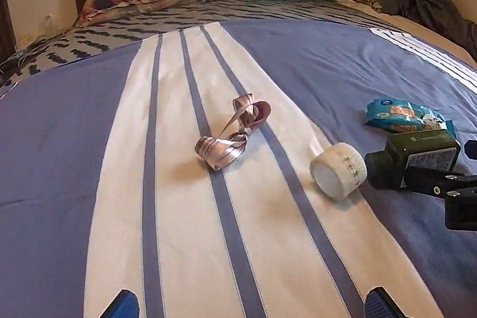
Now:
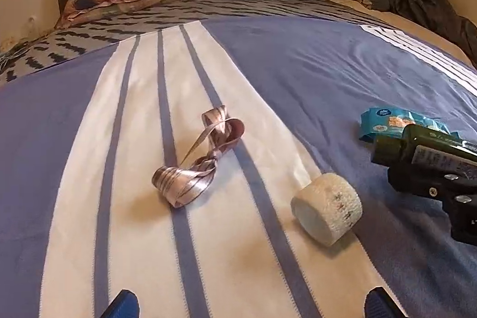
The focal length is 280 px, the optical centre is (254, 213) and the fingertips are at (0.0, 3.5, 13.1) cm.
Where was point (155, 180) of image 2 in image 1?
[198, 147]
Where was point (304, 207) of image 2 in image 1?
[321, 166]
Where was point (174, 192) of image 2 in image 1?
[213, 157]
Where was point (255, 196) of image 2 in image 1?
[279, 163]
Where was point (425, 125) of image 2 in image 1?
[421, 113]
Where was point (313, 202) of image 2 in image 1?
[327, 161]
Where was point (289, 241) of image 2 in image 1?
[308, 198]
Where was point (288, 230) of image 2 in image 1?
[307, 190]
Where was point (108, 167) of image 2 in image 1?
[149, 140]
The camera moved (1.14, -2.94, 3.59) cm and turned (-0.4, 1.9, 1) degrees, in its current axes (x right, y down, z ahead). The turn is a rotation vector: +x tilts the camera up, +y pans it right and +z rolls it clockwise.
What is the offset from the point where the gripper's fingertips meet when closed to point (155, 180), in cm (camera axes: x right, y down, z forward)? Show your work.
In image 1: (198, 147)
Lens distortion: small
Corrected for the turn = (198, 147) rotated by (0.4, -1.9, -1) degrees = (187, 146)
Disparity in y = 146 - 180 = -34 px
Pixels from centre = 146 - 213 = -67 px
Depth = (focal length * move down - pixels from centre * move ahead) / disparity = (280 * (-2.94) - (-67) * 3.59) / (-34) = (-823.2 - (-240.53)) / (-34) = -582.67 / (-34) = 17.1 cm
Right of the camera ≈ -6.3 cm
Down from the camera ≈ -2.2 cm
Offset = (right, down, depth) - fingertips = (-6.3, -2.2, 17.1) - (0.0, 3.5, 13.1) = (-6.3, -5.7, 4.0) cm
Is that point where the fingertips would close? no
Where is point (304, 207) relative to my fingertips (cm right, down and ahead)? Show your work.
In image 1: (321, 166)
Lens distortion: small
Corrected for the turn = (321, 166) rotated by (0.4, -1.9, -1) degrees = (310, 163)
Disparity in y = 163 - 207 = -44 px
Pixels from centre = 163 - 213 = -50 px
Depth = (focal length * move down - pixels from centre * move ahead) / disparity = (280 * (-2.94) - (-50) * 3.59) / (-44) = (-823.2 - (-179.5)) / (-44) = -643.7 / (-44) = 14.6 cm
Right of the camera = (x - centre x) * depth / focal length = (304 - 254) * 14.6 / 280 = 2.6 cm
Down from the camera = (y - centre y) * depth / focal length = (207 - 213) * 14.6 / 280 = -0.3 cm
Offset = (right, down, depth) - fingertips = (2.6, -0.3, 14.6) - (0.0, 3.5, 13.1) = (2.6, -3.8, 1.5) cm
Is that point where the fingertips would close? no
